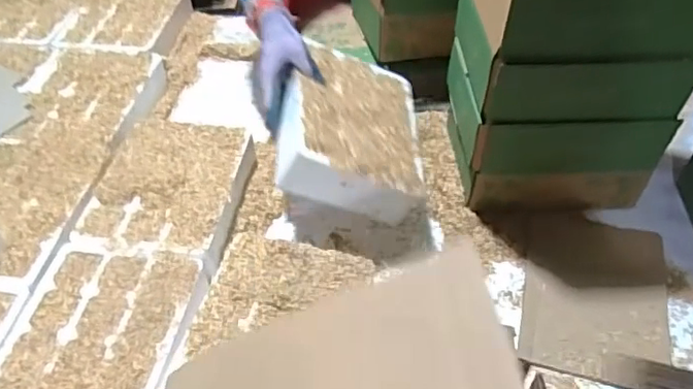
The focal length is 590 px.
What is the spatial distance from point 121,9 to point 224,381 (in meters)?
0.922

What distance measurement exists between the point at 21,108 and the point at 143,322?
0.469 meters

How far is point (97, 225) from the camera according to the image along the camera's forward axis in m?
0.766

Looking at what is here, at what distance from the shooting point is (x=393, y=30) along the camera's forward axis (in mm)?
915

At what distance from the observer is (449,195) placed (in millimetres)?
860

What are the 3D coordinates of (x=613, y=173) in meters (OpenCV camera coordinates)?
(0.360, -0.028, 0.791)

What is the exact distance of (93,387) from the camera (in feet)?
2.026

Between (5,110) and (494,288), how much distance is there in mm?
780

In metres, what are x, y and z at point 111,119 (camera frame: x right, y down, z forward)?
(-0.359, -0.115, 0.900)

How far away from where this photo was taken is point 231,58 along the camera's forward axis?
1.112 m

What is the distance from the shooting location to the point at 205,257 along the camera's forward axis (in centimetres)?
73.4

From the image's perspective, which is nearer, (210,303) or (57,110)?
(210,303)

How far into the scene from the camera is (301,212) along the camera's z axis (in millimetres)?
864

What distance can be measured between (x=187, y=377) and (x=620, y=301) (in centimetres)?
56.9

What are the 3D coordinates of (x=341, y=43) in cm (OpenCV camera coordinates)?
(-0.8, -26.6, 103.4)

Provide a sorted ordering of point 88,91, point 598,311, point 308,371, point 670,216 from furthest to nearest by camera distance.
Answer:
point 88,91 → point 670,216 → point 598,311 → point 308,371

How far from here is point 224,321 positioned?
666 mm

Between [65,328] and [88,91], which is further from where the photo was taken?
[88,91]

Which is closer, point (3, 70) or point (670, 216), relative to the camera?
point (670, 216)

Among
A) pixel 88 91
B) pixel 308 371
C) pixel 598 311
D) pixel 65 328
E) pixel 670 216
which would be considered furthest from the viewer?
pixel 88 91

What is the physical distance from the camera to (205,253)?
73.2 cm

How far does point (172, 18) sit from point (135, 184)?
1.522 ft

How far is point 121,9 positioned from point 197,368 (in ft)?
2.931
